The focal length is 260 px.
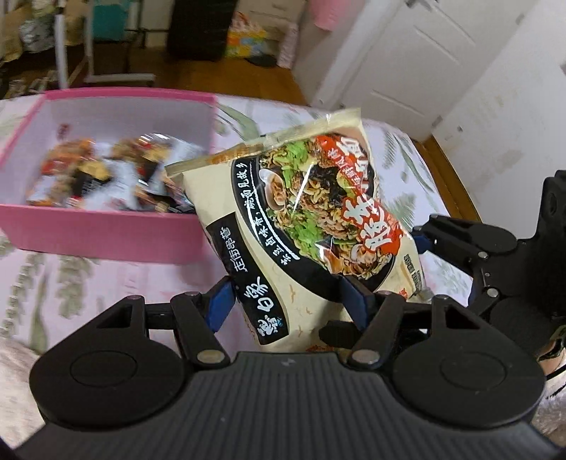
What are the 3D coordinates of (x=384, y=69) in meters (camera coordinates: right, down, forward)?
(0.548, -0.841, 1.247)

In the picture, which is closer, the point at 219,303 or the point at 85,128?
the point at 219,303

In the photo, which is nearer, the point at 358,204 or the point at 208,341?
the point at 208,341

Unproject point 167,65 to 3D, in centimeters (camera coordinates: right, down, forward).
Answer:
(-69.2, -88.7, 123.1)

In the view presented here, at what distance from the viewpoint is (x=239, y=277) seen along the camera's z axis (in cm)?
14.2

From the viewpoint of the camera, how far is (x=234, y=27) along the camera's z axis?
1.322 metres

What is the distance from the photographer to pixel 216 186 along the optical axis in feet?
0.492

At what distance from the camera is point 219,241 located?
145mm

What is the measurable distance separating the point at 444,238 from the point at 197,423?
0.627ft

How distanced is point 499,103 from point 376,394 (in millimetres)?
1921

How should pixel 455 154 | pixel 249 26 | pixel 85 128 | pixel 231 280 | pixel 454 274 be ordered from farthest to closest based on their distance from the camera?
pixel 455 154
pixel 249 26
pixel 454 274
pixel 85 128
pixel 231 280

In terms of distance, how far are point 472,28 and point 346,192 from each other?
171.4 cm

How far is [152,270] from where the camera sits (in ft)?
0.960

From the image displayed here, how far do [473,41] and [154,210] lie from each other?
6.028 ft

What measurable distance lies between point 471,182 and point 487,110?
516 millimetres

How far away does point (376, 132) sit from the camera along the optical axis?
649mm

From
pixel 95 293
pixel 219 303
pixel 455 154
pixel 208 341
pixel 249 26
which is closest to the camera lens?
pixel 208 341

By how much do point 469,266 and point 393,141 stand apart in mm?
582

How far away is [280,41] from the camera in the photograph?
155.2cm

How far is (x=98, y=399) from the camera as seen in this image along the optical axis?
3.6cm

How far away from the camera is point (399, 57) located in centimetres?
117.8

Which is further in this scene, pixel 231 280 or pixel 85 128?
pixel 85 128

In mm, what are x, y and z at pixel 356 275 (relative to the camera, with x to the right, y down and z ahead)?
(44, 36, 162)
